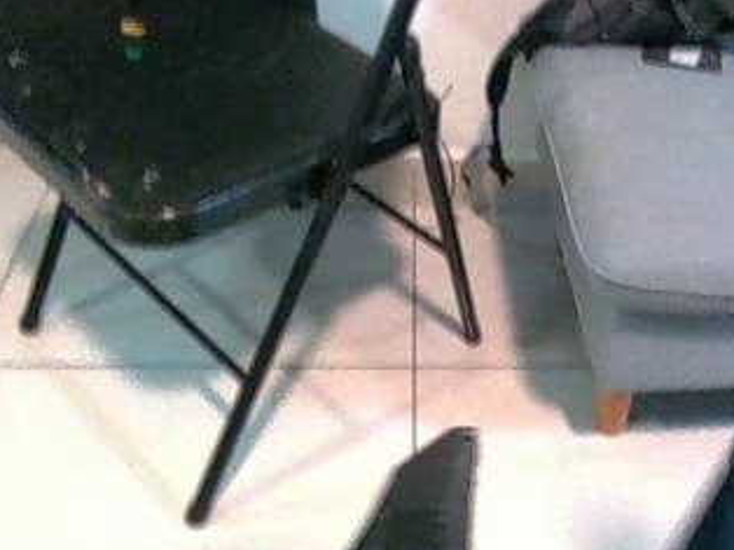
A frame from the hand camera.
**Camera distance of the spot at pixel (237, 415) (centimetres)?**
95.4

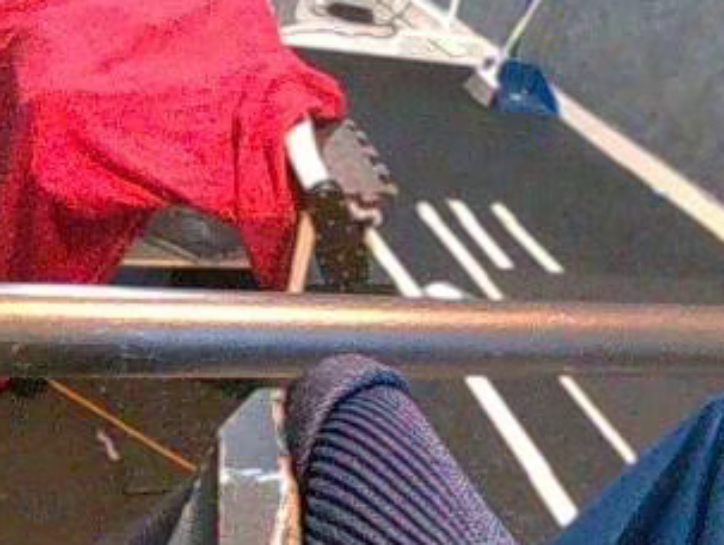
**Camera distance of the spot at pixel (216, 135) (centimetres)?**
120.3

